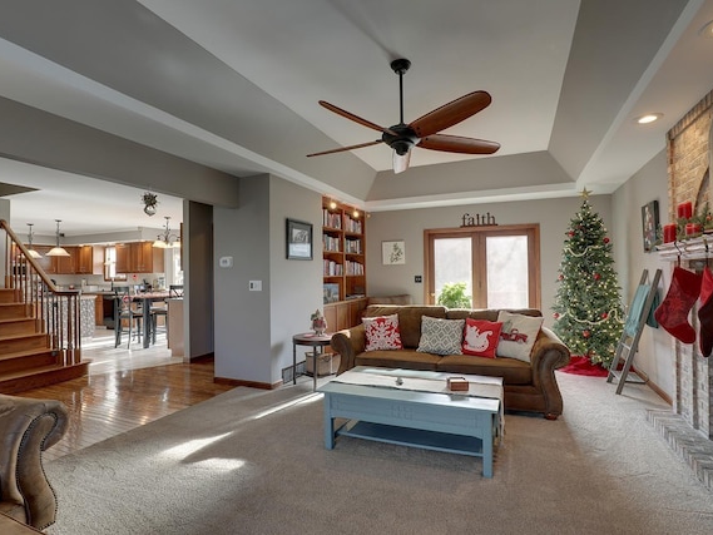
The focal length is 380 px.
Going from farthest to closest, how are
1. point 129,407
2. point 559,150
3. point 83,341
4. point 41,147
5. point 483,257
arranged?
point 83,341 → point 483,257 → point 559,150 → point 129,407 → point 41,147

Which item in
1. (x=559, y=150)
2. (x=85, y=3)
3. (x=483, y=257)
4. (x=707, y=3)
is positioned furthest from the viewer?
(x=483, y=257)

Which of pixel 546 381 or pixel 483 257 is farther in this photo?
pixel 483 257

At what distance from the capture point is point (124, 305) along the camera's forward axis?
7.20 m

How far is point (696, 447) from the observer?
249cm

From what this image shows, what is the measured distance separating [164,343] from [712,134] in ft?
26.3

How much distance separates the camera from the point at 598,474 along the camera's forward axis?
94.4 inches

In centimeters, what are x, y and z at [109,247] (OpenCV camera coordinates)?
(-683, -56, 1081)

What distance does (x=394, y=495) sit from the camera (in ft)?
7.26

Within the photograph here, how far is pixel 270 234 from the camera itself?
14.5 ft

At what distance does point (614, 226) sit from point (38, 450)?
653cm

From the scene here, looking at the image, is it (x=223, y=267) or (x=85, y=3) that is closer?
(x=85, y=3)

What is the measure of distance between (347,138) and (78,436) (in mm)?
3815

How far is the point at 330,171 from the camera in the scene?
16.9ft

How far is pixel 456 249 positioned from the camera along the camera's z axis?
6.56 m

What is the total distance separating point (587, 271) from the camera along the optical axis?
4929mm

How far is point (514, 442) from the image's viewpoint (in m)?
2.87

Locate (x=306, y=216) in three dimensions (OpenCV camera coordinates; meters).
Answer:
(-0.67, -0.69, 5.17)

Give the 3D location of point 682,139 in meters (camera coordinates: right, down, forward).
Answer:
(2.71, -1.06, 3.12)

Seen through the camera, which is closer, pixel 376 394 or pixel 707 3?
pixel 707 3

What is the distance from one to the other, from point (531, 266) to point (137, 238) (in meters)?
9.17

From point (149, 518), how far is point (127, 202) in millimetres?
5921

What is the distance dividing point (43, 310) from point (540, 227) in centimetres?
724
